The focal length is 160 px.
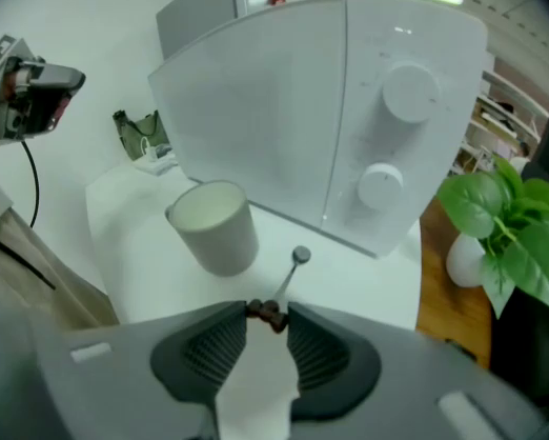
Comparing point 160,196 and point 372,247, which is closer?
point 372,247

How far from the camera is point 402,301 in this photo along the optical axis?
0.15 metres

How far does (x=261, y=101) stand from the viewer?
0.14 m

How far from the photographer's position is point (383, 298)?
0.15 meters

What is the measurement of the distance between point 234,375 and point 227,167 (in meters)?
0.28

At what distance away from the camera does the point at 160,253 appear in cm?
21.5

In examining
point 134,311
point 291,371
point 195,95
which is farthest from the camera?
point 195,95

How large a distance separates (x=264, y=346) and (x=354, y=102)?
0.23 meters

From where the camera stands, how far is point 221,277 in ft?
0.61

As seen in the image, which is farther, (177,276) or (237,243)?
(177,276)

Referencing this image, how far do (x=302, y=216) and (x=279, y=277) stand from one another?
8.7cm

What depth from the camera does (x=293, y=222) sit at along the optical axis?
0.24 metres

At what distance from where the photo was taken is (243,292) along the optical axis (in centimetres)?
17.4

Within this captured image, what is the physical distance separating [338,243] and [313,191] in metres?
0.09

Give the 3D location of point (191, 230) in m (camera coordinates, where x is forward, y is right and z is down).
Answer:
(0.127, -0.071, 0.008)

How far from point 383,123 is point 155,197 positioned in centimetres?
43.6

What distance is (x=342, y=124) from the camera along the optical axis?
0.12 meters

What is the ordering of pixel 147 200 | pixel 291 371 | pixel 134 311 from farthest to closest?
pixel 147 200
pixel 134 311
pixel 291 371

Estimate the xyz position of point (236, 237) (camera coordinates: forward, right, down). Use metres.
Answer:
(0.152, -0.038, 0.017)

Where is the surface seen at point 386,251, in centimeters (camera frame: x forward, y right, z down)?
(16.6, 13.3, 3.5)

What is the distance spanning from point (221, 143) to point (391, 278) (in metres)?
0.30

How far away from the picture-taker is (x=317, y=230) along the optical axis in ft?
0.75

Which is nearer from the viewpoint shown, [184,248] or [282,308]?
[282,308]
